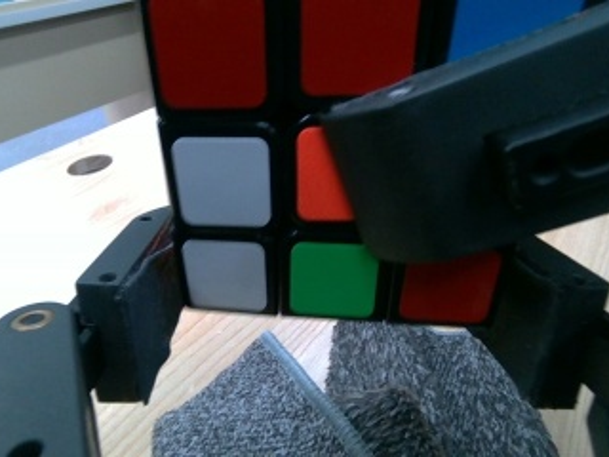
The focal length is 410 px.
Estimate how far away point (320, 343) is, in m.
0.235
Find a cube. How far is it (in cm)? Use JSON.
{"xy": [254, 191], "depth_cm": 7.4}
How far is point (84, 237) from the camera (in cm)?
34.4
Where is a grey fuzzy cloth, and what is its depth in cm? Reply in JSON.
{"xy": [349, 400], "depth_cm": 19.7}
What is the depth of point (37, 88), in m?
1.455
